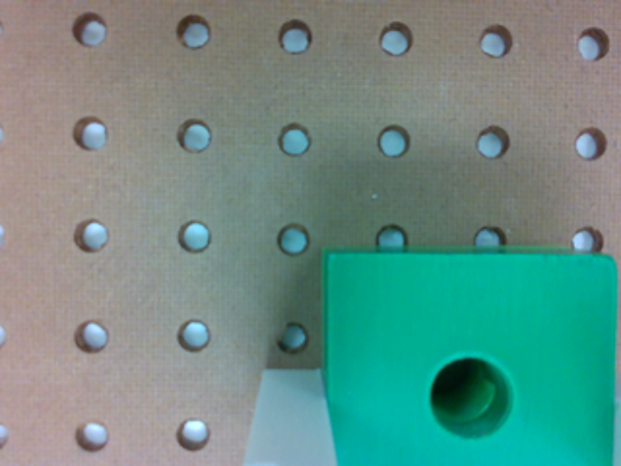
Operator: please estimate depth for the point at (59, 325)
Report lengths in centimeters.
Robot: It's 15.0 centimeters away.
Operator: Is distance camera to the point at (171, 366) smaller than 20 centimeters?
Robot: yes
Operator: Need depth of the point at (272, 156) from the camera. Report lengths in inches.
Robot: Roughly 5.9 inches from the viewpoint.
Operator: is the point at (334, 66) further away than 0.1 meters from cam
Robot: yes
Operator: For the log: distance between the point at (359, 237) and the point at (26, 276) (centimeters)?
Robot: The distance is about 8.4 centimeters.
